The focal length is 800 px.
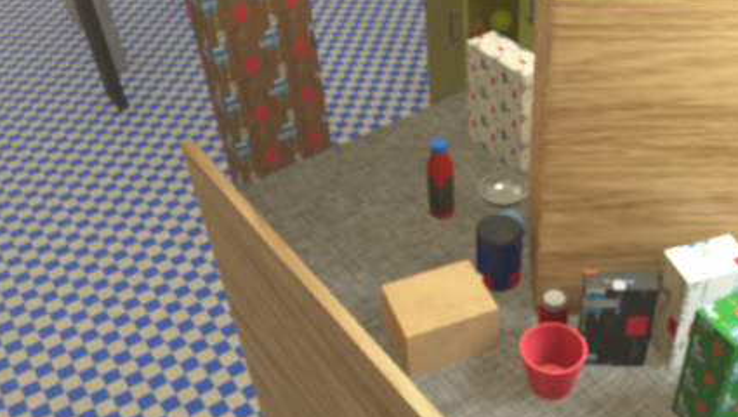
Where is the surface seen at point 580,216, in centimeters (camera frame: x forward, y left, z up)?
(109.9, -29.9, -1.1)

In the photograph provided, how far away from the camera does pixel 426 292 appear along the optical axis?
1171 mm

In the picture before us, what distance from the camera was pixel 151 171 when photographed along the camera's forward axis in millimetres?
2890

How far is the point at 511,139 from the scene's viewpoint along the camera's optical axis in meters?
1.490

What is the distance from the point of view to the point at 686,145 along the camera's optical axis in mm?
1005

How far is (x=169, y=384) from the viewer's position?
6.960 ft

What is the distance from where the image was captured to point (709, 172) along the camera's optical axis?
1.028 meters

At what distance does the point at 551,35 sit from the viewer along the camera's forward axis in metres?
0.936

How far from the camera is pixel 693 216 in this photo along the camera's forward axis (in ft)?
3.531

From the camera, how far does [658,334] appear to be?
3.725ft
